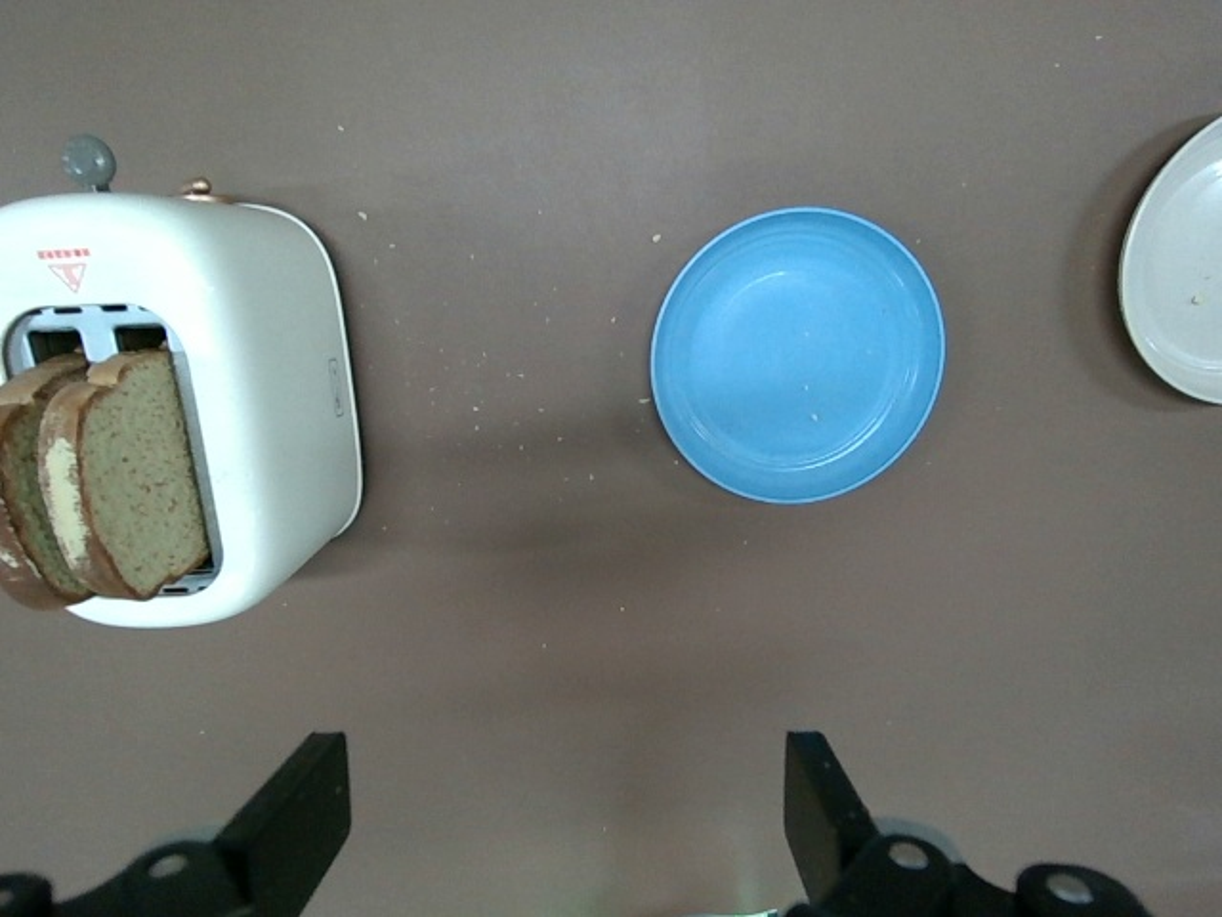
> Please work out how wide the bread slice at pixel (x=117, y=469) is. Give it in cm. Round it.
7 centimeters.
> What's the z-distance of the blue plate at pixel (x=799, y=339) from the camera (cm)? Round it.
51 centimeters.
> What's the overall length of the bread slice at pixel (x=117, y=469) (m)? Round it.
0.11 meters.
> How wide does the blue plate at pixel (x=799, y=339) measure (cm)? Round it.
20 centimeters.
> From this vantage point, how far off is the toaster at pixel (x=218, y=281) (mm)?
356 millimeters.
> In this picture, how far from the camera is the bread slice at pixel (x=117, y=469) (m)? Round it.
0.32 meters.
